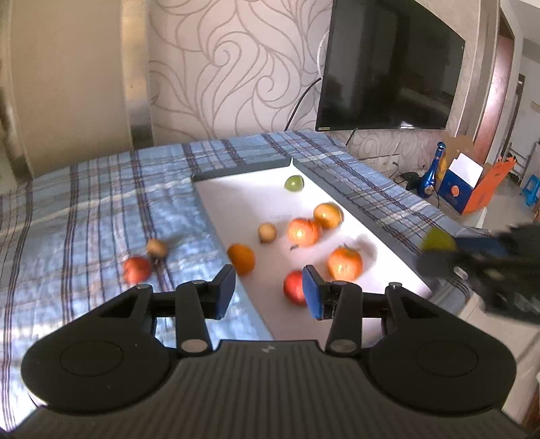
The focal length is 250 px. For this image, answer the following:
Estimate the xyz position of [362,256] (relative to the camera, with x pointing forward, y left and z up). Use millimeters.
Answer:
(287, -112, -53)

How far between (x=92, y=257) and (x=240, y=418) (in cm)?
30.7

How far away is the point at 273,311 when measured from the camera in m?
0.223

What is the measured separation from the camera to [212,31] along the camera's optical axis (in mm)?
482

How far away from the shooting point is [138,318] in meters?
0.068

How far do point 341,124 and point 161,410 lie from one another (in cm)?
80.4

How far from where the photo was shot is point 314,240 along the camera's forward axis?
0.283 m

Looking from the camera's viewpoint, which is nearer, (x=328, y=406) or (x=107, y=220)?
(x=328, y=406)

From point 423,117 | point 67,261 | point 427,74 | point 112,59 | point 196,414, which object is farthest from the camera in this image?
point 423,117

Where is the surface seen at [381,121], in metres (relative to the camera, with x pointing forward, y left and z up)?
(0.814, -0.409, 0.329)

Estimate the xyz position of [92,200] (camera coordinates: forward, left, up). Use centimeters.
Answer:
(34.3, 29.1, 1.9)

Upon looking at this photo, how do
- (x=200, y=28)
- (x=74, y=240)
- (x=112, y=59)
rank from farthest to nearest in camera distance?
(x=200, y=28)
(x=112, y=59)
(x=74, y=240)

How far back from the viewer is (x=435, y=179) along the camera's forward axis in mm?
1123

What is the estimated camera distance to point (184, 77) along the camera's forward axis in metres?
0.523

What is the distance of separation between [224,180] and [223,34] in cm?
40.7

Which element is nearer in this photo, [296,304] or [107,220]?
[296,304]

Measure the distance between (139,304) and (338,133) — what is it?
87.8 cm

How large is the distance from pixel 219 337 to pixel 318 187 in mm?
251

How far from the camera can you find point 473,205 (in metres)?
1.069

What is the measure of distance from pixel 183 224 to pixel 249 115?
455 millimetres

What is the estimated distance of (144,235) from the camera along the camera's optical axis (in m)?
0.298

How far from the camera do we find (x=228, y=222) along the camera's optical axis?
326 mm

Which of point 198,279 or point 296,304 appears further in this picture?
point 198,279
